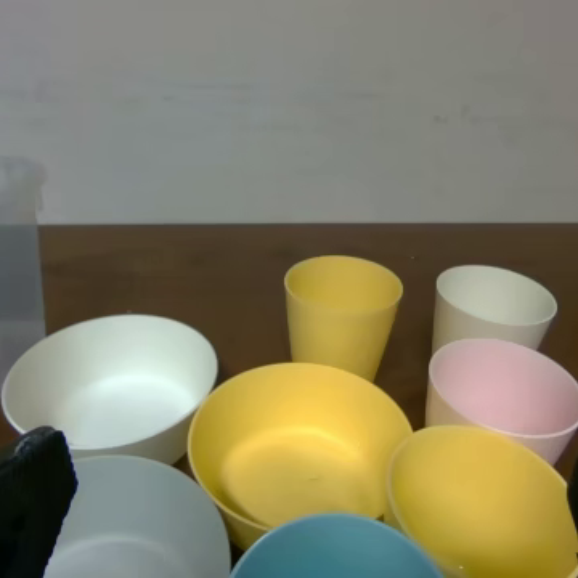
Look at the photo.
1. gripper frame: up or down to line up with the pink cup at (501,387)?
down
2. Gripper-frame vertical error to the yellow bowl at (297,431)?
5.9 inches down
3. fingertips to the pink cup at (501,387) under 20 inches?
yes
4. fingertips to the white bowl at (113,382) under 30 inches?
yes
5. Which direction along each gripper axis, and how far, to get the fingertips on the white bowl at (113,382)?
5.5 inches to the left, 5.4 inches down, 8.8 inches forward
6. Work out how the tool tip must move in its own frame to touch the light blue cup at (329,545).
0.2 inches to the right, 3.8 inches down, 2.5 inches forward
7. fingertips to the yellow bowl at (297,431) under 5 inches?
no
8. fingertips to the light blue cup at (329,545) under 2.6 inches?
no
